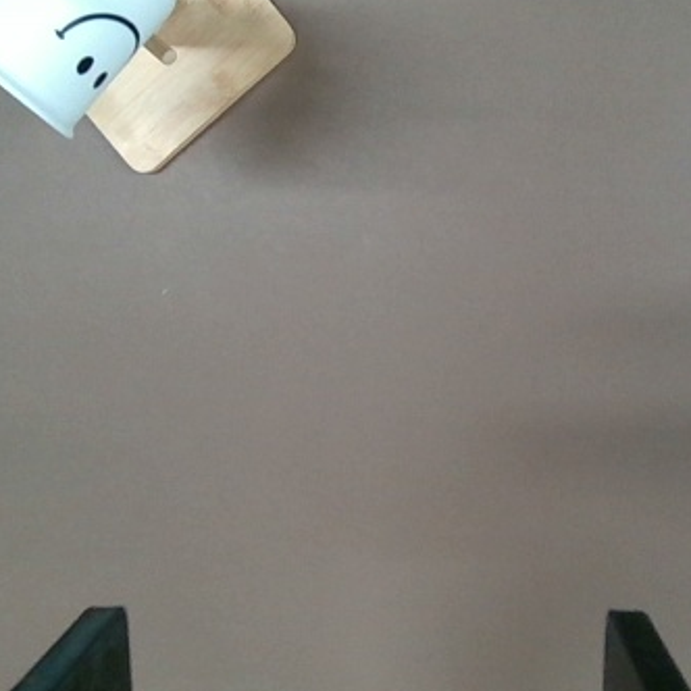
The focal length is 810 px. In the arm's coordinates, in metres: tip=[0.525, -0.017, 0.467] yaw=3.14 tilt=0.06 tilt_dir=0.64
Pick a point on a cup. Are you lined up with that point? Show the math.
Cup: at (53, 28)
Spot straight below the gripper: (437, 351)
Offset right in the picture ≈ -0.146 m
Offset up in the picture ≈ 0.176 m
Picture right, in the arm's axes = (cos(yaw), sin(yaw)) = (cos(3.14), sin(3.14)) = (-1.000, 0.002)
Picture up, in the arm's axes = (-sin(yaw), cos(yaw)) = (-0.002, -1.000)
Move = offset right · picture right + offset up · picture up = -0.146 · (-1.000, 0.002) + 0.176 · (-0.002, -1.000) = (0.146, -0.176) m
New position = tip + move = (0.525, -0.017) + (0.146, -0.176) = (0.671, -0.193) m
Distance to move = √(0.146² + (-0.176)²) = 0.229 m
Lined up (within 0.02 m)? 0.229 ≥ 0.02, so no
